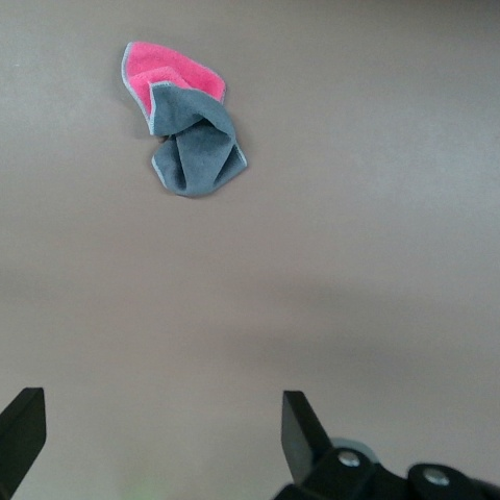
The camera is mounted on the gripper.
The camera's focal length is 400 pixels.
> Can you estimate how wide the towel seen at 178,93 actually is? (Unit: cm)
9.7 cm.
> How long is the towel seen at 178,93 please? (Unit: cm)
19.5 cm.
